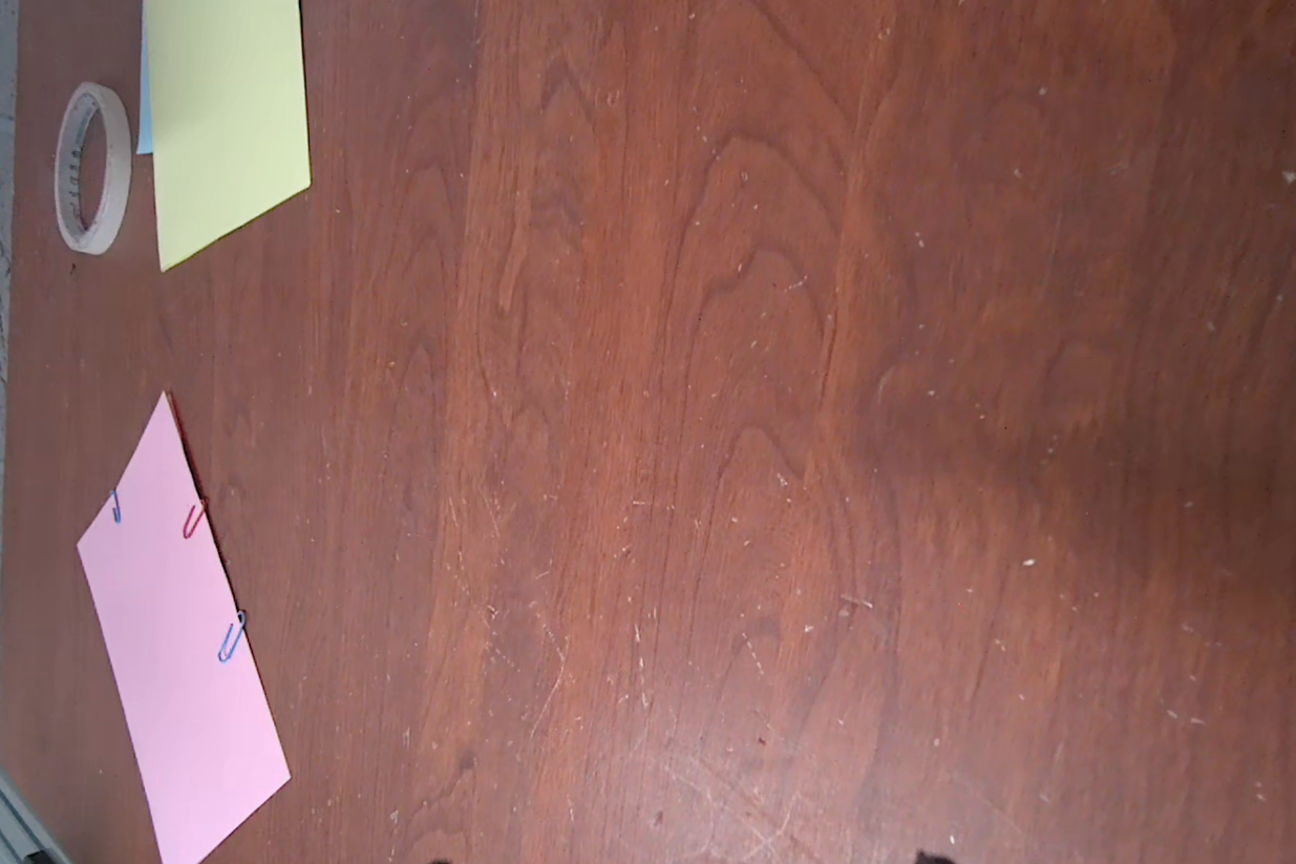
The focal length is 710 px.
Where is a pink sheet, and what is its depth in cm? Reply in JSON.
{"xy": [198, 715], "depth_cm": 36.2}
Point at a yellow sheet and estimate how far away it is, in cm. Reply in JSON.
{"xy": [227, 77], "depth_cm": 33.7}
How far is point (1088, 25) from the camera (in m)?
0.147
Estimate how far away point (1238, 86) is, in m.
0.134
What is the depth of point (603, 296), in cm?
21.7
